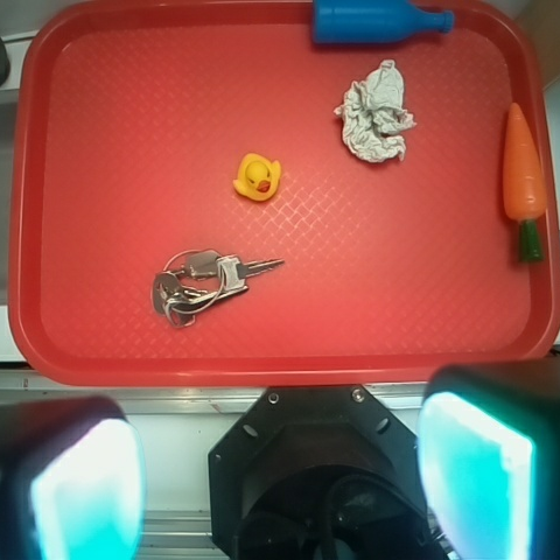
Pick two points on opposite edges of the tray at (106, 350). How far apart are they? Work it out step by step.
Real size ~ 41.6 cm
Edge pixels: (13, 193), (553, 193)
Size in pixels = 553 - 13 = 540 px
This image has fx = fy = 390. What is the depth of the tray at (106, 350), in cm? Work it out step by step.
Depth = focal length * real size / size in pixels = 390 * 41.6 / 540 = 30.0 cm
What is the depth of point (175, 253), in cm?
29.3
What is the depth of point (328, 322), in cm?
29.0
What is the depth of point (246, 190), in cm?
28.4
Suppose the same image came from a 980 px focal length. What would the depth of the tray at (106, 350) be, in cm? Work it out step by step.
Depth = focal length * real size / size in pixels = 980 * 41.6 / 540 = 75.5 cm
